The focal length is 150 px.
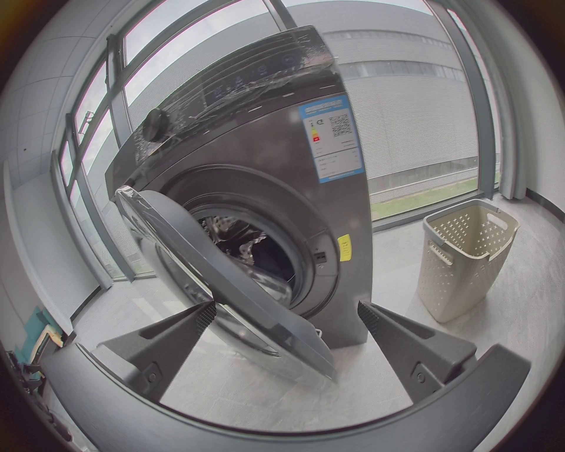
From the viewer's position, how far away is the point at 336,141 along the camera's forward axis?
18.3 cm

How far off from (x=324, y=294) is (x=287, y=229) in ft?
0.59

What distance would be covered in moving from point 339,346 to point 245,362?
1.298 feet

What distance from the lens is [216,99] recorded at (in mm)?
164

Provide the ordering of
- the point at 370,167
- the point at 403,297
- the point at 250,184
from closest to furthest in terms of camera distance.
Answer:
1. the point at 250,184
2. the point at 403,297
3. the point at 370,167

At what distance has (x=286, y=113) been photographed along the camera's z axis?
0.566ft

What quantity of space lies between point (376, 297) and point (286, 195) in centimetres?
66.7

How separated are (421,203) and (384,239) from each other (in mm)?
502

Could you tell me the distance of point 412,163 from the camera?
0.81 m

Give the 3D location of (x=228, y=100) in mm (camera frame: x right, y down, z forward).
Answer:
(-74, -169, 163)

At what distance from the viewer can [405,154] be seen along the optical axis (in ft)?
2.58

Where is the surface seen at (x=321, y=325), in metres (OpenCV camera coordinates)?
(0.108, 0.280, 0.376)

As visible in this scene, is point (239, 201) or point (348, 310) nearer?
point (239, 201)

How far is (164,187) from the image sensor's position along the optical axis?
0.806ft

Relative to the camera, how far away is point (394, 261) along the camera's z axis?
0.72 m

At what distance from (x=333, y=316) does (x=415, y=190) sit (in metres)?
1.12

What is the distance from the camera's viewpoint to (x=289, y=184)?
0.22 meters

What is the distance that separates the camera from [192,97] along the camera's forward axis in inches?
6.53

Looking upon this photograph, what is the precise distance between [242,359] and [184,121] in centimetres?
81.4

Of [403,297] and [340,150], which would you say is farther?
[403,297]

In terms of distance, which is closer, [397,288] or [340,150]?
[340,150]

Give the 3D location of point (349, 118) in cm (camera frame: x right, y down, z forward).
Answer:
(8.8, -14.1, 16.7)

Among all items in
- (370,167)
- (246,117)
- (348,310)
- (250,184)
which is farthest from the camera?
(370,167)
